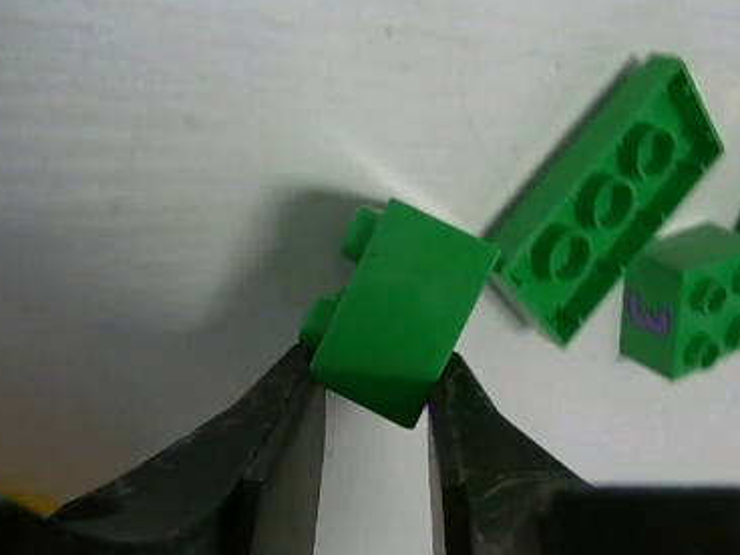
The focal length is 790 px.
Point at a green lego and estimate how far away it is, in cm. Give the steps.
Location: (387, 334)
Opposite edges: (350, 396), (434, 218)
Apparent size = sqrt((434 - 350)^2 + (396 - 218)^2) = 197 px
Actual size ≈ 3.1 cm
Distance = focal length * actual size / apparent size = 790 * 3.1 / 197 = 12.4 cm
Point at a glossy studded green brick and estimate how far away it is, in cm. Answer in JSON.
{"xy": [694, 288], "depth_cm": 19.4}
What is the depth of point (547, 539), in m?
0.040
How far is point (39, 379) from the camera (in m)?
0.135
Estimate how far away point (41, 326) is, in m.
0.132
